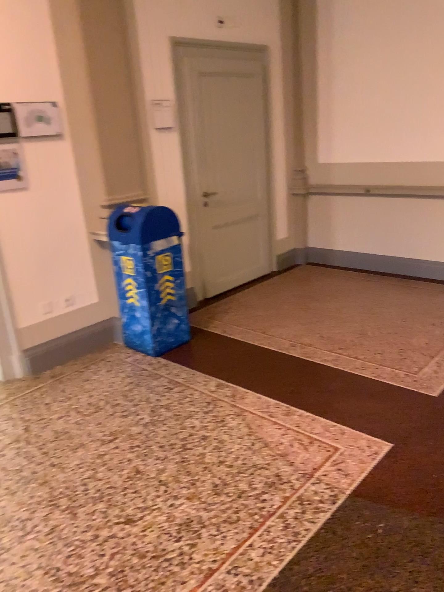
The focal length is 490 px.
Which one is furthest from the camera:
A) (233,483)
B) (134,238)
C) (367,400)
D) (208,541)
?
(134,238)

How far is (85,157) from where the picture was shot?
11.8 ft

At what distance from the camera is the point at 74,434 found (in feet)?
8.85

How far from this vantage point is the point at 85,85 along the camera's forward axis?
3.47 m

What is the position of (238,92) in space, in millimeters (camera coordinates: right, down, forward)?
(164, -1884, 4711)

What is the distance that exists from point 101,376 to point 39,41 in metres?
2.24

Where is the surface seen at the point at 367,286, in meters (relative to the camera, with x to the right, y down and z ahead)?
(1.40, -0.03, 4.69)

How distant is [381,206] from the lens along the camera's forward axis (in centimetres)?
494

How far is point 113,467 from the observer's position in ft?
7.89

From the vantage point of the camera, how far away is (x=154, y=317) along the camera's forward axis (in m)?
3.55

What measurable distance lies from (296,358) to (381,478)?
1.26 metres

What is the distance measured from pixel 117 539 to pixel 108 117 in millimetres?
2826

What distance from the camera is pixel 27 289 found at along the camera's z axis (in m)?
3.41

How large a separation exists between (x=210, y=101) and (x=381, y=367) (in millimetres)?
2772

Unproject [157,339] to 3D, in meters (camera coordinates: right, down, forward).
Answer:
(-0.46, 0.37, 3.59)

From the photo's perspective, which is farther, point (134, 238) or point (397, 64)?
point (397, 64)

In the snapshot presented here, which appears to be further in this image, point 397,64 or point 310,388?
point 397,64

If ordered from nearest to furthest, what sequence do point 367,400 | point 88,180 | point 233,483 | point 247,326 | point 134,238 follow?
point 233,483, point 367,400, point 134,238, point 88,180, point 247,326

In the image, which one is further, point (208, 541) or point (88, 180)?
point (88, 180)

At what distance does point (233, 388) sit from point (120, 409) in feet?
2.28

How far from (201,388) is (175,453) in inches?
25.5

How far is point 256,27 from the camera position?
4.86 meters

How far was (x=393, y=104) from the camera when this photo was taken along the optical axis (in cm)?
459
